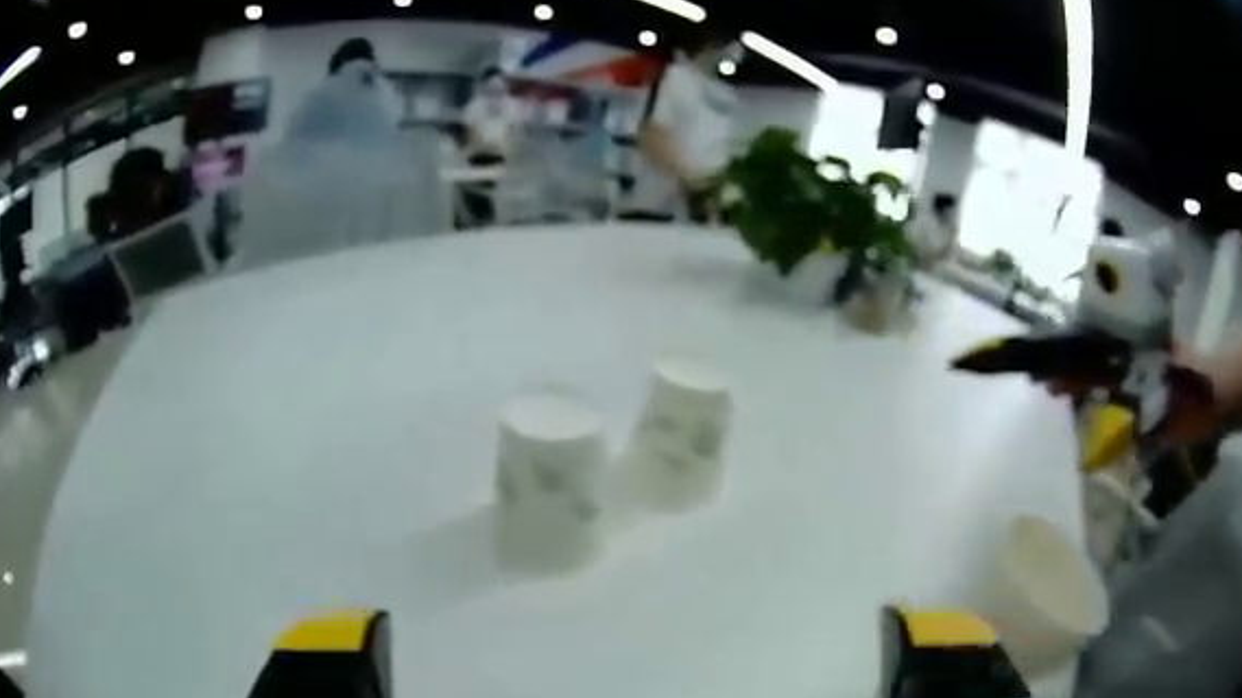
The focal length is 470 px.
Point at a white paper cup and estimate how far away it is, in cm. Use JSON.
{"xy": [548, 478], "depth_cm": 21.8}
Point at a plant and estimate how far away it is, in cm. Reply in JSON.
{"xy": [797, 206], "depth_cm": 63.5}
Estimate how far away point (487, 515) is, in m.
0.27
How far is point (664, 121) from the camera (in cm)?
127.0
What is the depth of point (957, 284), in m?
2.48
